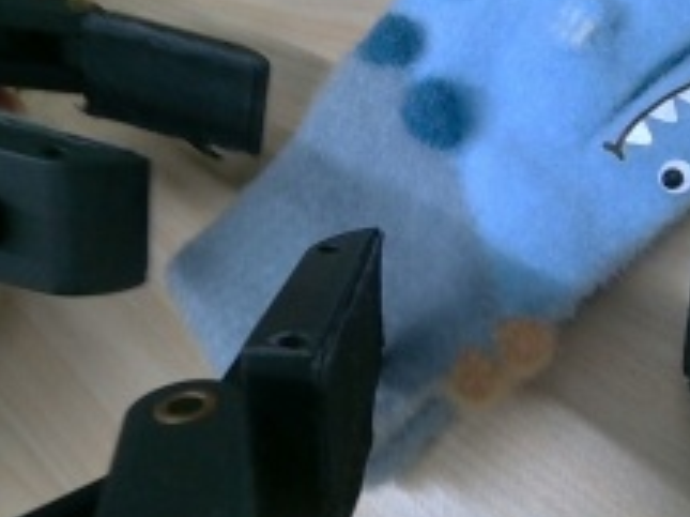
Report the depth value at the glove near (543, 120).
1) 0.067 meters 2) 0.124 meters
2)
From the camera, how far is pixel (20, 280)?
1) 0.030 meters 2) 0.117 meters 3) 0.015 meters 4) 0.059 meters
2)
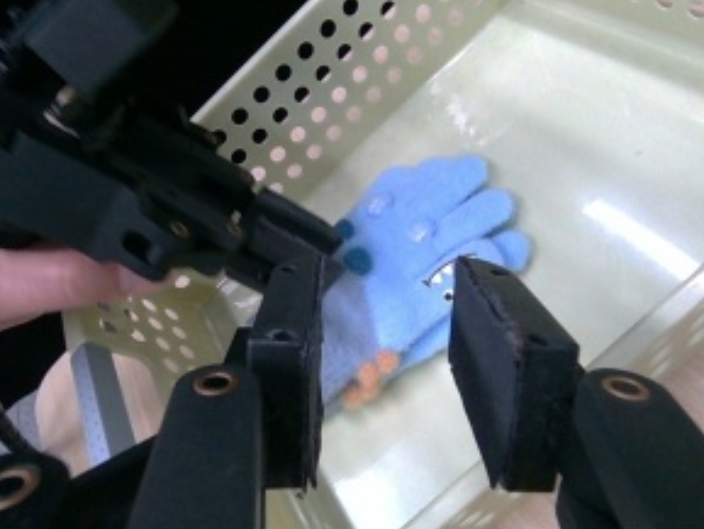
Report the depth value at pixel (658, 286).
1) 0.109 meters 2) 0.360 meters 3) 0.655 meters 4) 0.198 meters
4)
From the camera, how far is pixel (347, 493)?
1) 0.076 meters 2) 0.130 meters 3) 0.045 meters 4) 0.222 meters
4)
